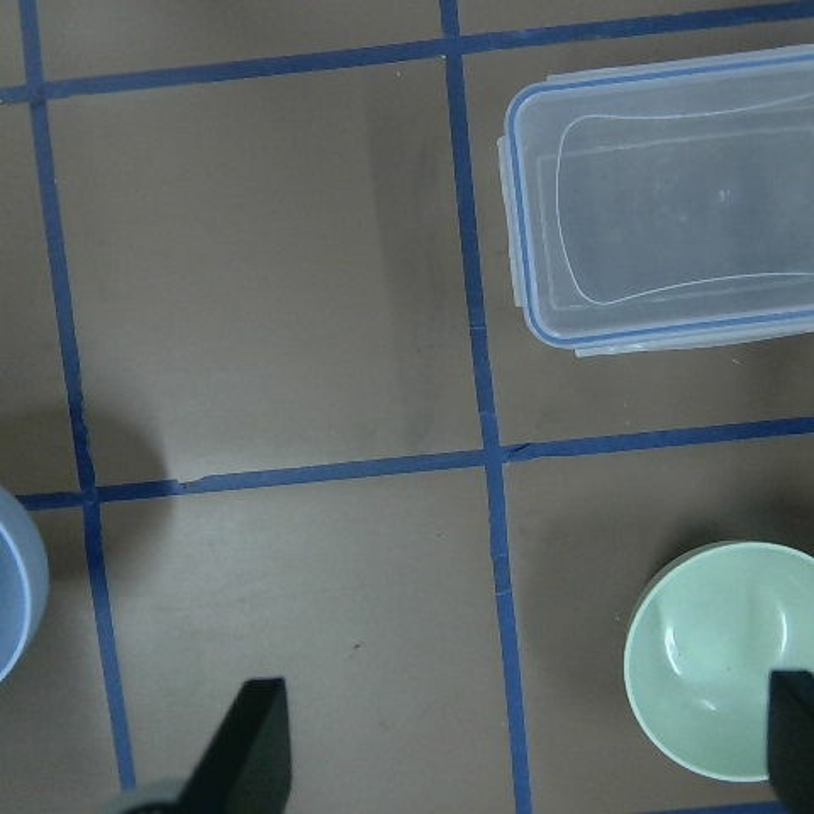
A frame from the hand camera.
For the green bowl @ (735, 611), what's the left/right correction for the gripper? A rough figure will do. right: 15 centimeters
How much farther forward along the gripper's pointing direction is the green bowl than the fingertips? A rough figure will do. 31 centimeters
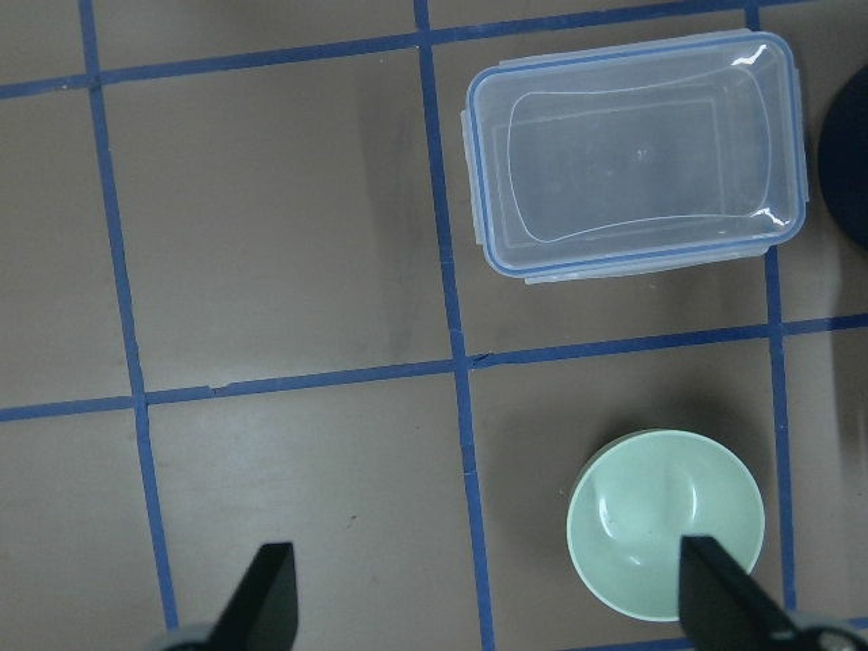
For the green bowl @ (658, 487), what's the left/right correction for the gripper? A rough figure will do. right: 15 centimeters
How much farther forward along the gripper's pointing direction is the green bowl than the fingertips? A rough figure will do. 31 centimeters
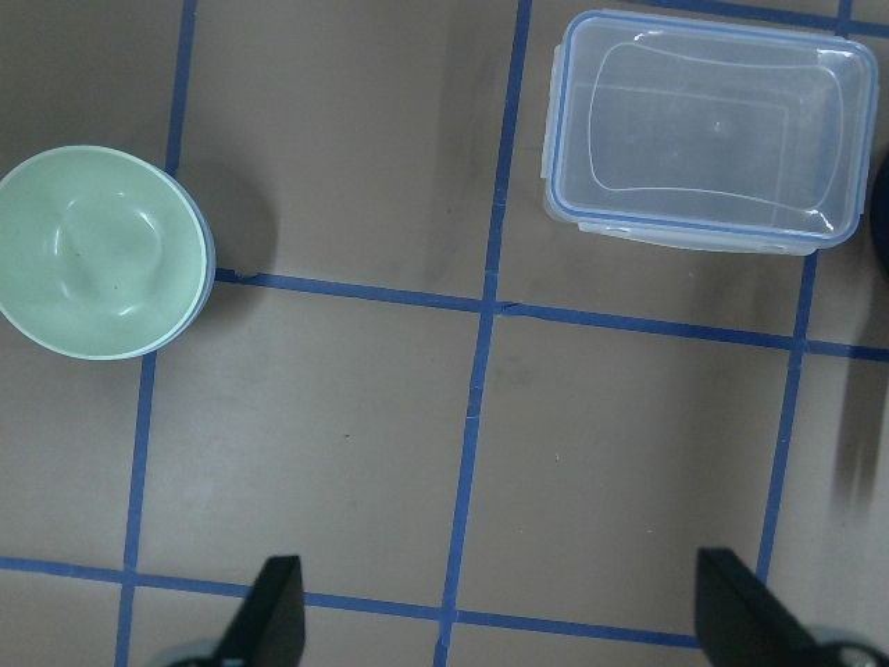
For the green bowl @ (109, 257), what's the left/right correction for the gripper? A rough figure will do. left: 26 centimeters
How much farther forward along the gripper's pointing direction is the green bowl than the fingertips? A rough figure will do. 32 centimeters
